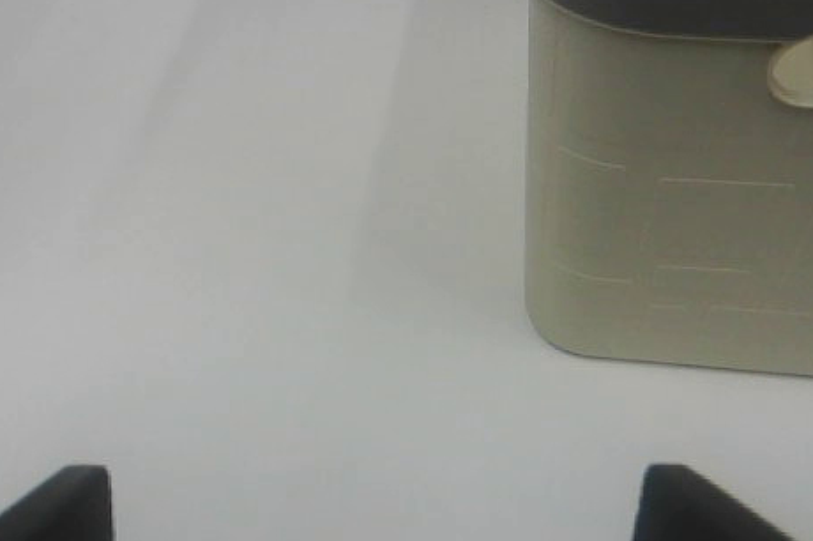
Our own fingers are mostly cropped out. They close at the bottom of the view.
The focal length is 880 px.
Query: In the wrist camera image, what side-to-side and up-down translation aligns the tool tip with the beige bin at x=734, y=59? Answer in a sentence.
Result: You point straight at the beige bin after moving 11.7 cm right and 4.3 cm up.
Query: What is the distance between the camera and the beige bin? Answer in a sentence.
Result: From where the picture was taken, the beige bin is about 27.7 cm away.
